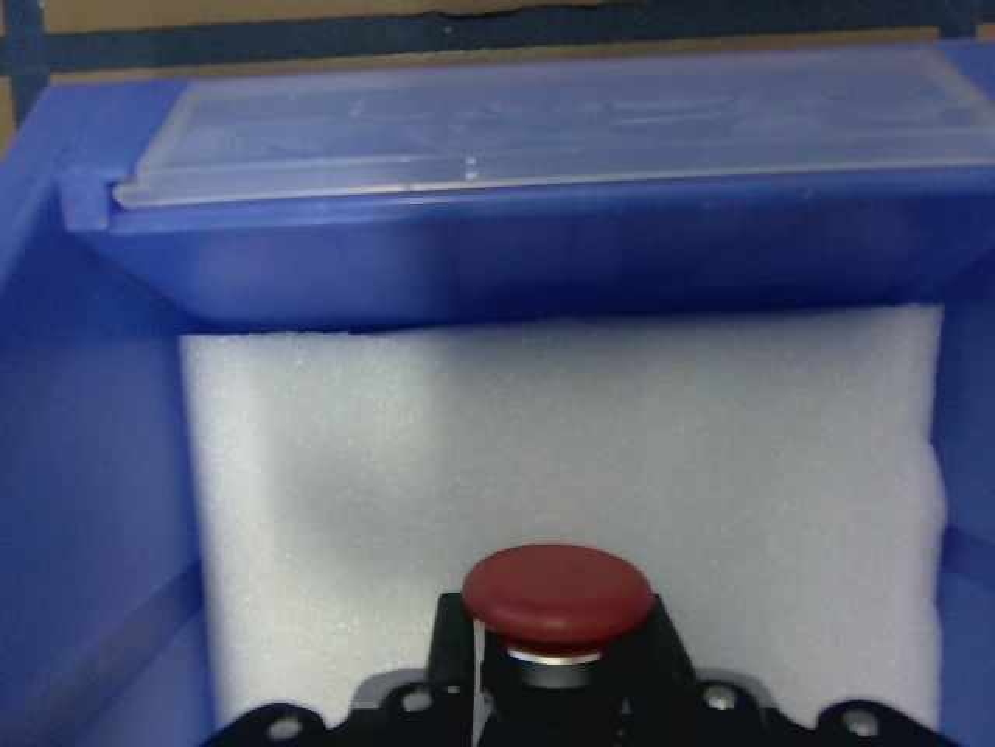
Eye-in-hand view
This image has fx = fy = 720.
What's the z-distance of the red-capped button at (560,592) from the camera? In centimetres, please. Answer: It's roughly 13.0 centimetres from the lens.
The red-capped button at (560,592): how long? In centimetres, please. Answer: Maybe 3.5 centimetres.
